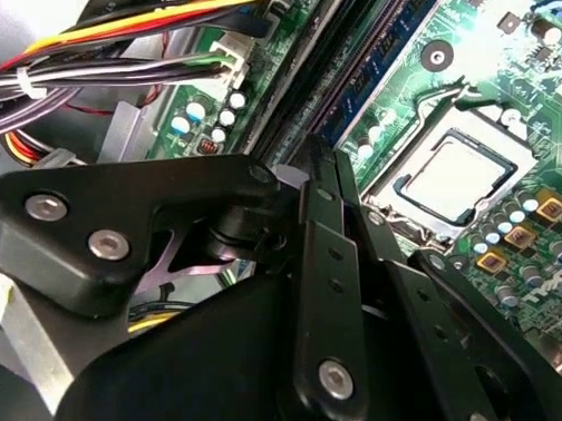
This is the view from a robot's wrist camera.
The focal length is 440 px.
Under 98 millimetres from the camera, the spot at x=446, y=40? No.
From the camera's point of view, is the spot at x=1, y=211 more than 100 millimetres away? No.
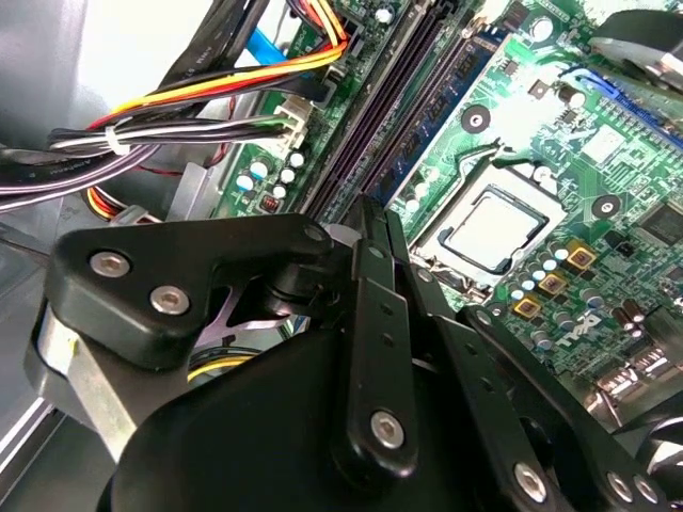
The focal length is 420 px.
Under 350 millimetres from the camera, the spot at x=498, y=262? Yes.
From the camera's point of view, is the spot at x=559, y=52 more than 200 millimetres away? No.
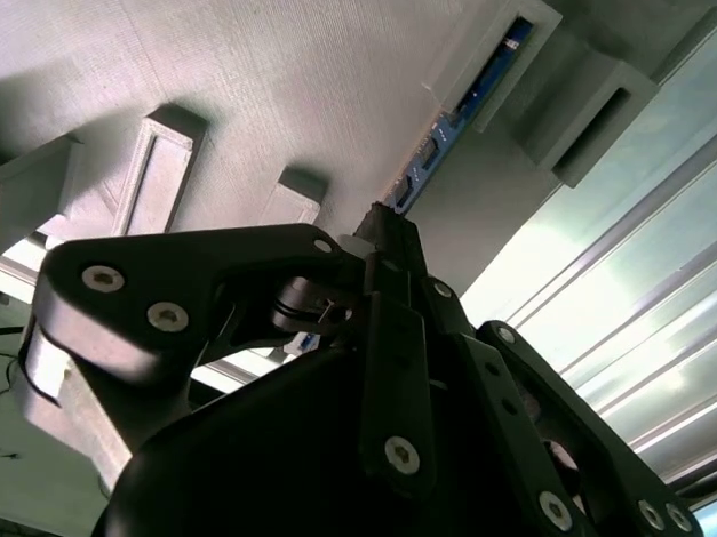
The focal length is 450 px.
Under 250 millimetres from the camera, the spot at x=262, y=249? Yes.
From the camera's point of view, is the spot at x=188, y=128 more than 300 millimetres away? No.
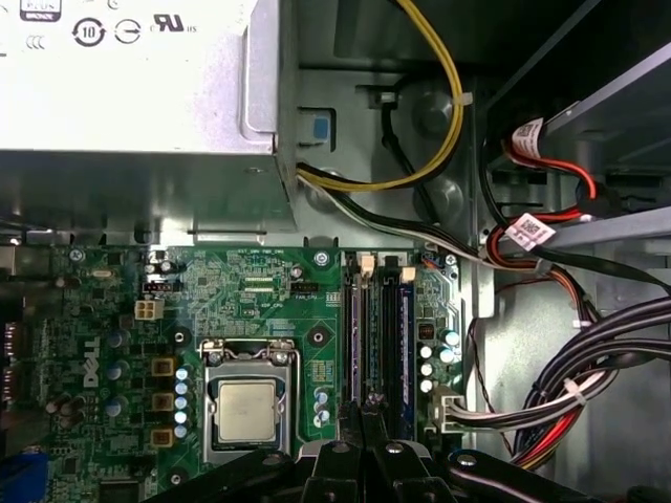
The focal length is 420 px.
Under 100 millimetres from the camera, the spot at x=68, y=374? No.
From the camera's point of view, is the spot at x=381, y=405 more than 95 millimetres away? Yes.
